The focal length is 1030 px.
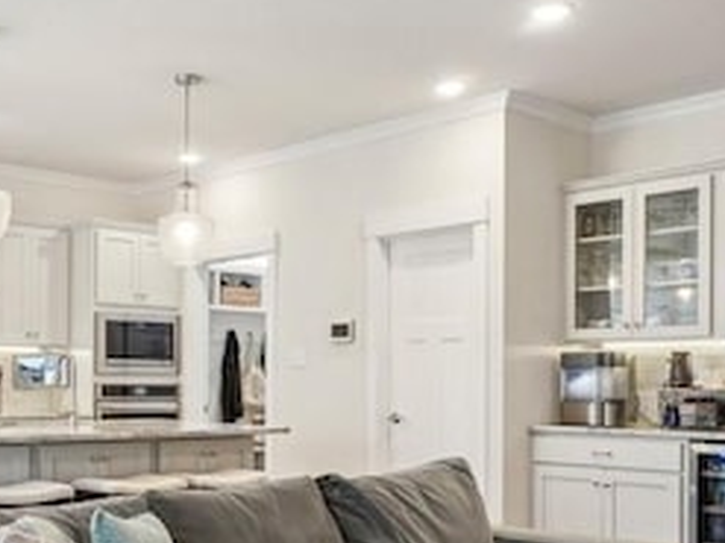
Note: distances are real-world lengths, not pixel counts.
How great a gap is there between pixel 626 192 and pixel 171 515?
3.97 meters

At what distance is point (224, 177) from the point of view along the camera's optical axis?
301 inches

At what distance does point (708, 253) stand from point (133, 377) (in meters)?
4.04

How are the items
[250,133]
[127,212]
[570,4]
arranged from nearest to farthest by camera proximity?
1. [570,4]
2. [250,133]
3. [127,212]

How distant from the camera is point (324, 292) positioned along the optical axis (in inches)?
271

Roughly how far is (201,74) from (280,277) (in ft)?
6.48

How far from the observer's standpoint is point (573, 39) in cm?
521

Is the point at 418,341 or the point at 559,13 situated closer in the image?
the point at 559,13

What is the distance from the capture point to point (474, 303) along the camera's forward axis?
6.13 m

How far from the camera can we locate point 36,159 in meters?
7.38

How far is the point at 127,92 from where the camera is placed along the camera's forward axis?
227 inches

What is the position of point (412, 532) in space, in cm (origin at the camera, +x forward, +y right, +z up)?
(340, 16, -87)

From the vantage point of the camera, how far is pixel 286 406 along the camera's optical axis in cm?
701

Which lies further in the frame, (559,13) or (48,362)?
(48,362)

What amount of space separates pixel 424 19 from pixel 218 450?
2376 mm

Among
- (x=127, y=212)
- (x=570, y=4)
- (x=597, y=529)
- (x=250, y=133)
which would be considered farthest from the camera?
(x=127, y=212)

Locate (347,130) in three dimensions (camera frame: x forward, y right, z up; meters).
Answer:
(6.78, -0.12, 0.88)

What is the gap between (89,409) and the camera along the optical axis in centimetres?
746

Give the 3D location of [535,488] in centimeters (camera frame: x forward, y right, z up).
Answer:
(596, 97, -124)

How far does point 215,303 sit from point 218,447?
2.80m

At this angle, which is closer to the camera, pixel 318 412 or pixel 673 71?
pixel 673 71

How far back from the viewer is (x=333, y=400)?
674 centimetres

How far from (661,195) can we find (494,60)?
1247 millimetres
